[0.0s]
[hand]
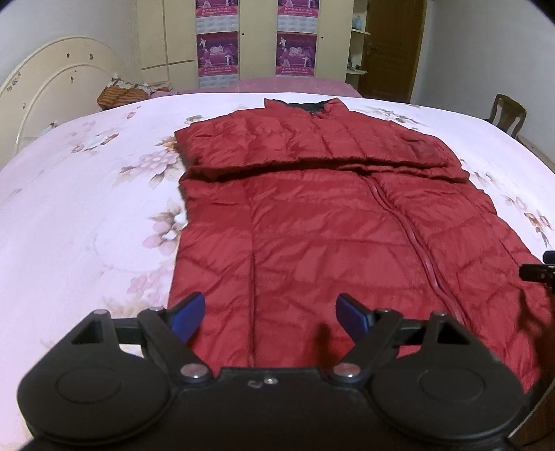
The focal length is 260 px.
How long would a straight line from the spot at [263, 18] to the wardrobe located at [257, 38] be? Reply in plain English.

~0.22 m

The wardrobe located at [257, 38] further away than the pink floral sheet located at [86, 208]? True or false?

true

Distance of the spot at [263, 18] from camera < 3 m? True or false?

true

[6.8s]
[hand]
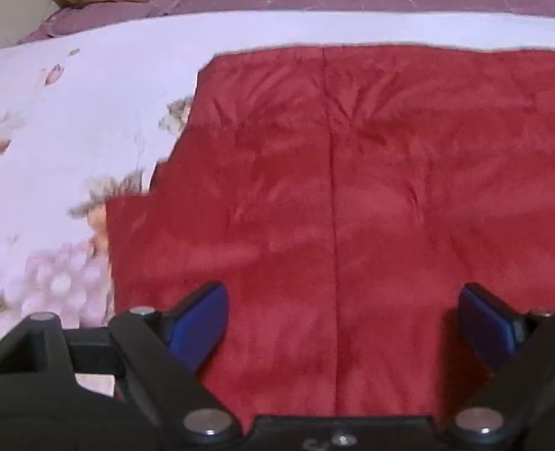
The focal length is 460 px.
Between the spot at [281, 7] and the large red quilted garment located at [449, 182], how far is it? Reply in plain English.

My estimate is 1.22 m.

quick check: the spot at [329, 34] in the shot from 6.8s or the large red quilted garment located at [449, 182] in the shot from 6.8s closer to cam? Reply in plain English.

Should be the large red quilted garment located at [449, 182] in the shot from 6.8s.

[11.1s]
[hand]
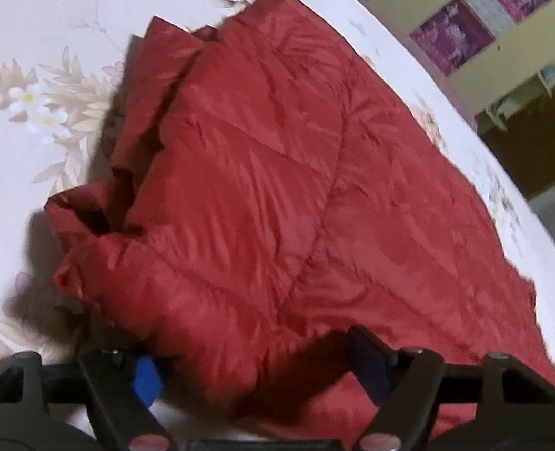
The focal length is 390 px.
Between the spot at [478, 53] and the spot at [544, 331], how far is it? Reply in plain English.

About 2.19 m.

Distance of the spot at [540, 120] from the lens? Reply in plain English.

I'd estimate 2.54 m.

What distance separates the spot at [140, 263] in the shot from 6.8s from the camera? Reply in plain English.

It's 0.21 m away.

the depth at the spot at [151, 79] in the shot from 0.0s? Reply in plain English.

Roughly 1.93 m.

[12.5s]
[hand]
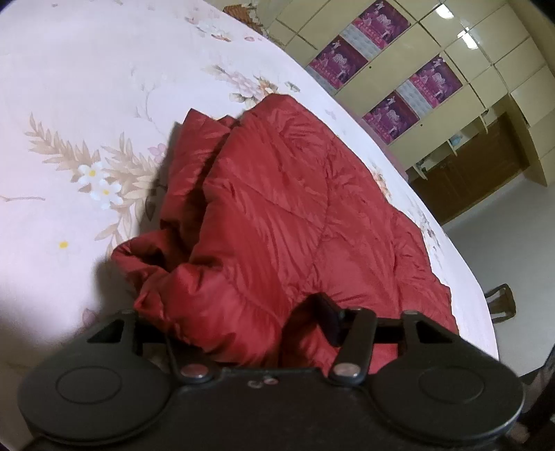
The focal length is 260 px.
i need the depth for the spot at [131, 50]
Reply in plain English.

Depth: 0.23 m.

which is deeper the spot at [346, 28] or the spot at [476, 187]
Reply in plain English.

The spot at [476, 187] lies farther out.

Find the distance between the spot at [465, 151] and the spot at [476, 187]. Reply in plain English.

Roughly 0.54 m.

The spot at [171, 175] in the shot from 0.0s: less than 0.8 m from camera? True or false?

true

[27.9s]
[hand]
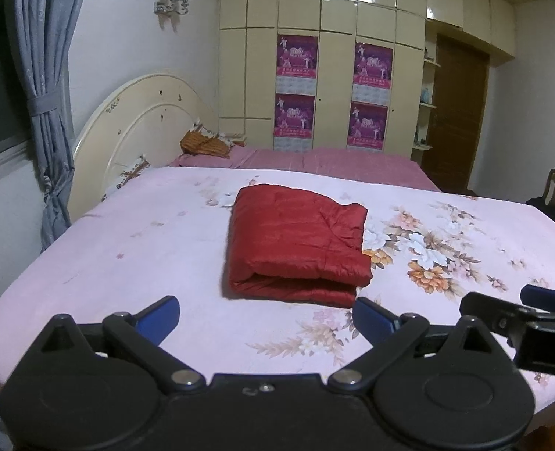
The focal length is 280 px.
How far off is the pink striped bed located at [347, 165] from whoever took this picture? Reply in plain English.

Around 1.90 m.

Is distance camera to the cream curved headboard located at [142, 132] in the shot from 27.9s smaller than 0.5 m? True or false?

false

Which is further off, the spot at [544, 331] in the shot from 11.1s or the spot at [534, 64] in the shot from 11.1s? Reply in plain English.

That would be the spot at [534, 64] in the shot from 11.1s.

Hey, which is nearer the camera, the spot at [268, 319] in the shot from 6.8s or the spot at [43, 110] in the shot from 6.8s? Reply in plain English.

The spot at [268, 319] in the shot from 6.8s is the nearer one.

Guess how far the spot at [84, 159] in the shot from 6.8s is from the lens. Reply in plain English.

About 0.33 m from the camera.

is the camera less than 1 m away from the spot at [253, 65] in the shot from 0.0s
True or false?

false

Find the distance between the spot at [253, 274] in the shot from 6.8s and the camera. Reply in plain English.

Roughly 0.19 m.

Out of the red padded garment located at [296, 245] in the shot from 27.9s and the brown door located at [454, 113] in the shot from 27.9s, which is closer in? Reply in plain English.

The nearer one is the red padded garment.

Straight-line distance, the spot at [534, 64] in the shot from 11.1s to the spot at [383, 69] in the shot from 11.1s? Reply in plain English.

The distance is about 2.23 m.

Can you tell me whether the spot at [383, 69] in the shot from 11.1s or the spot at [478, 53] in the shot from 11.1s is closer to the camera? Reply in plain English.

The spot at [383, 69] in the shot from 11.1s is nearer the lens.

